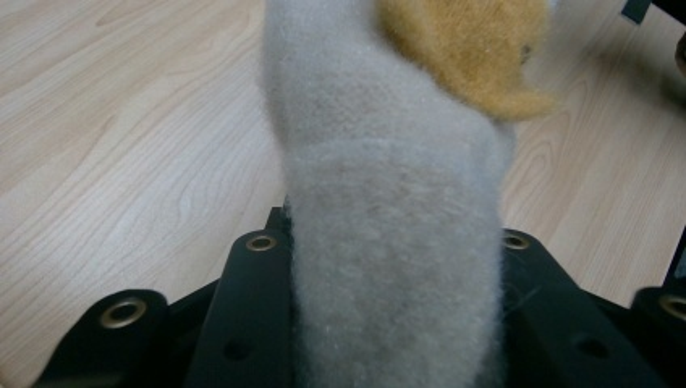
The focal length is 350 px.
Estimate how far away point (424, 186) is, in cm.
6.7
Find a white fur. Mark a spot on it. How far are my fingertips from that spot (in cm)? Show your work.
Where the fingertips would meet: pixel (358, 178), depth ~ 10.8 cm
White fur: pixel (397, 156), depth ~ 6.8 cm
Forward = object depth - fingertip depth = 6.8 - 10.8 = -4.0 cm
Right of the fingertips ~ 0.6 cm
Down from the fingertips ~ -0.3 cm
Straight-line distance = sqrt(forward**2 + right**2 + down**2) = sqrt((-4.0)**2 + 0.6**2 + (-0.3)**2) = 4.1 cm
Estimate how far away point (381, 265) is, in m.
0.06
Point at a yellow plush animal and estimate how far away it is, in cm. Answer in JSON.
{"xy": [468, 37], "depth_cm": 8.2}
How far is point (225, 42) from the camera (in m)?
0.25
